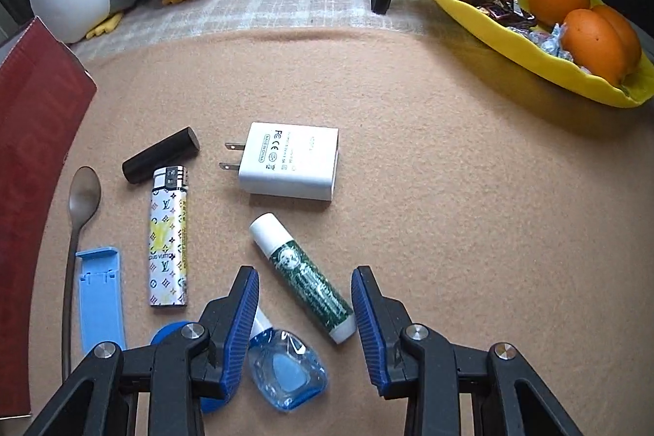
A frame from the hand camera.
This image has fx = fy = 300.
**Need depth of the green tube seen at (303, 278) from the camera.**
Roughly 133 millimetres.

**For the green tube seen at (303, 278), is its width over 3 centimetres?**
No

